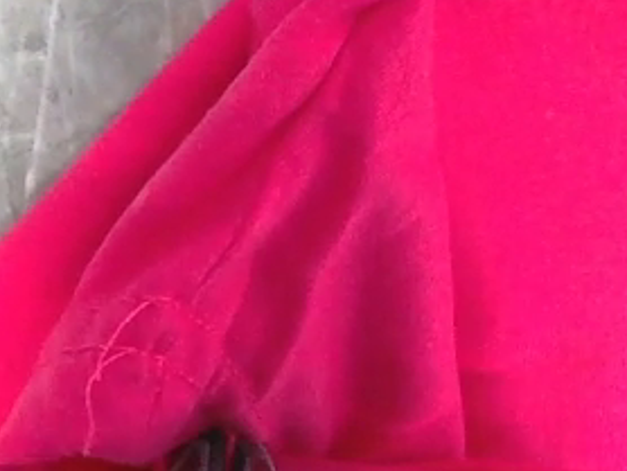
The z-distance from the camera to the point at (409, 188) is 13.5cm.
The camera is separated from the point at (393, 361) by 14.7cm.
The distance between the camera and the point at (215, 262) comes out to 12.6cm.
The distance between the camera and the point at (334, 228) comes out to 13.2cm.
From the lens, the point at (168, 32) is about 12.3cm away.
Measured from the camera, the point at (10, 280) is 12.4cm away.
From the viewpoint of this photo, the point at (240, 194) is 12.5cm away.
